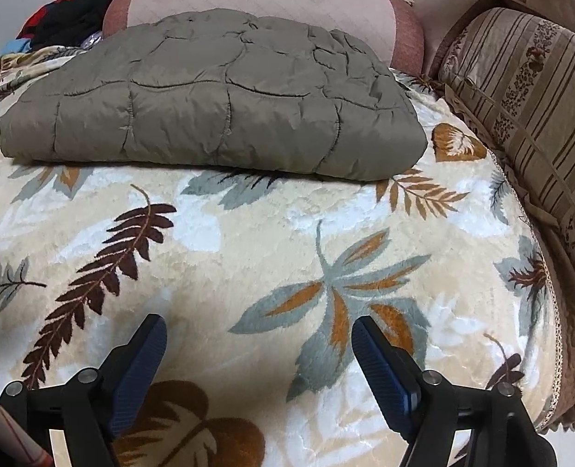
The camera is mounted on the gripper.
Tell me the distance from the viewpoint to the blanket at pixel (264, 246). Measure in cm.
23.9
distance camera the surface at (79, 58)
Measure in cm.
27.3
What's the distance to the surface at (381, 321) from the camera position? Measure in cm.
20.4
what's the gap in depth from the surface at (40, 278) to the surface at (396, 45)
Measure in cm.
35.7
